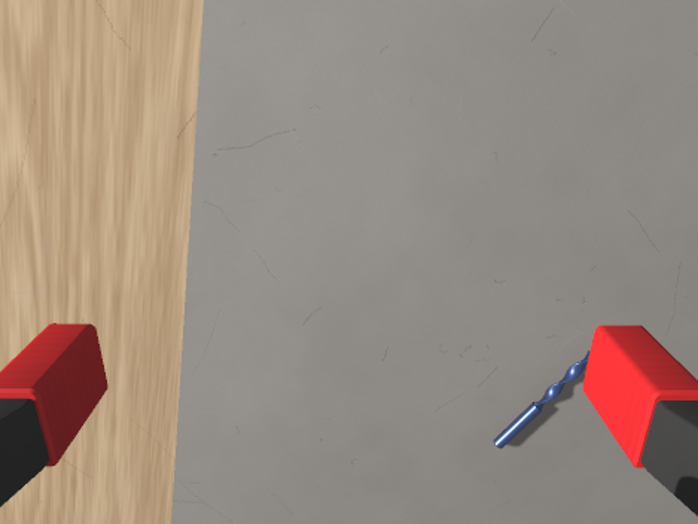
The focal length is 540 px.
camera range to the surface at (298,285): 21.9 cm
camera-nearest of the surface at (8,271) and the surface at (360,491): the surface at (8,271)
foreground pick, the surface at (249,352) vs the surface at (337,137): the surface at (337,137)
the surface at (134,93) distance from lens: 19.0 cm
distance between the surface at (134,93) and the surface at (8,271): 9.1 cm
